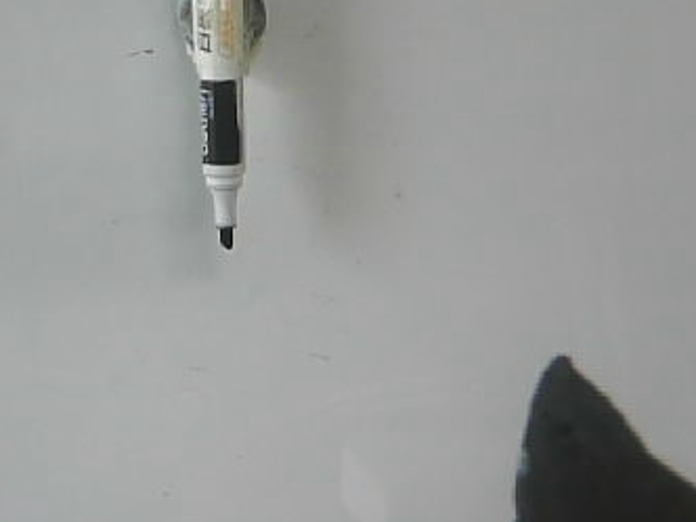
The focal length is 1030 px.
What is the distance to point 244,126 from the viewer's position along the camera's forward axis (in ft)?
1.19

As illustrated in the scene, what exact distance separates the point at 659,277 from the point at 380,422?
0.12m

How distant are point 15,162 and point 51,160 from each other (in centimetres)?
1.3

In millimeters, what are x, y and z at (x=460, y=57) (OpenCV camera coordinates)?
(39, -71, 364)

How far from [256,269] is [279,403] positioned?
0.181 feet

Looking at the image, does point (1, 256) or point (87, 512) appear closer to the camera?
point (1, 256)

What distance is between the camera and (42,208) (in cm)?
36.6

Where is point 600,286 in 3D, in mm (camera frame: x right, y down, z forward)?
(93, 9, 395)

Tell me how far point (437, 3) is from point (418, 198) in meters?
0.07

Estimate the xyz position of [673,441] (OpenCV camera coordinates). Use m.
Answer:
(0.126, 0.070, 0.419)

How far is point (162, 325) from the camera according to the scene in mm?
384

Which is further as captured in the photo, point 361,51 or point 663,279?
point 663,279

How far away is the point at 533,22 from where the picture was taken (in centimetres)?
36.3

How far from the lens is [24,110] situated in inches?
13.95

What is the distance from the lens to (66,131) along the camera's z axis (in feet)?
1.18

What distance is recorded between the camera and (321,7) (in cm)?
35.4

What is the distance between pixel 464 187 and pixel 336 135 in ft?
0.17

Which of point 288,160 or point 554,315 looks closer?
point 288,160

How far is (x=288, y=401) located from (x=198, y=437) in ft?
0.12

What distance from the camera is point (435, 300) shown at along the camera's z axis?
1.283ft

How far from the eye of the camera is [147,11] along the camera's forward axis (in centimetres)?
34.9
